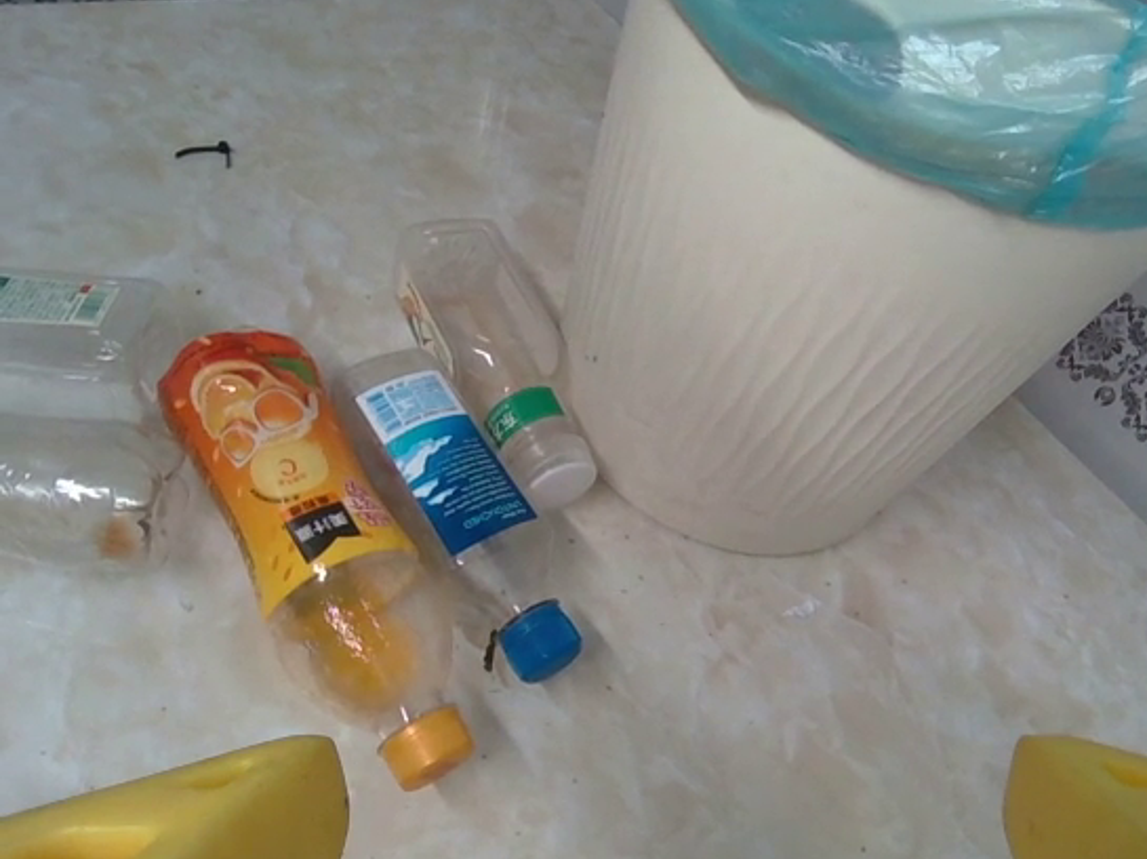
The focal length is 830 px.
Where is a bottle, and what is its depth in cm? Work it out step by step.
Location: (348, 601)
Edges: (258, 592), (389, 517)
Apparent span = √((389 - 258)² + (592 - 517)²) = 151 px
Physical span ≈ 5.4 cm
Distance from the camera = focal length × physical span / apparent span = 830 × 5.4 / 151 = 29.7 cm
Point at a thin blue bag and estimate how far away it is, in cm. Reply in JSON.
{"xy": [1078, 87], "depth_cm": 21.5}
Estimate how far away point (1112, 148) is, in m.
0.227
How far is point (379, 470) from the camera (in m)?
0.364
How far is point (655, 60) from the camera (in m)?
0.286
